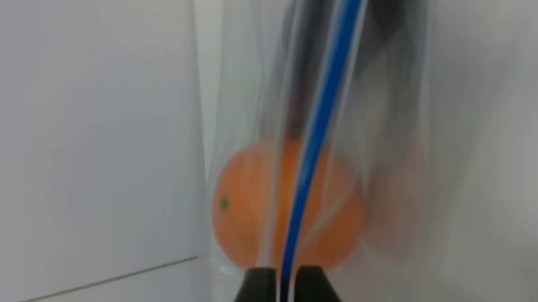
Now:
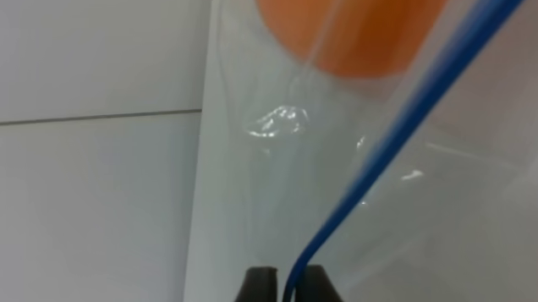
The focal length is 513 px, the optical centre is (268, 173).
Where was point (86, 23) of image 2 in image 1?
[101, 222]
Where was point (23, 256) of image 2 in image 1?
out of view
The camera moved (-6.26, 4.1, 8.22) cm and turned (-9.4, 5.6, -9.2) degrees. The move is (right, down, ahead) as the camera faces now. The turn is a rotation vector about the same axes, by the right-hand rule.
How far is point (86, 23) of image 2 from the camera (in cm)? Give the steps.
In image 1: (101, 222)
Lens distortion: small
Corrected for the turn = (101, 222) rotated by (9.4, -5.6, 9.2) degrees = (44, 106)
Shift in y = 106 - 23 = 83 px
Pixels from centre = 106 - 173 = -67 px
Depth = (focal length * move down - pixels from centre * move ahead) / shift = (513 * 4.1 - (-67) * 8.22) / 83 = (2103.3 - (-550.74)) / 83 = 2654.04 / 83 = 32.0 cm
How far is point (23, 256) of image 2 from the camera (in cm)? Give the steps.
In image 1: out of view, so can't triangulate
Depth ≈ 46.1 cm
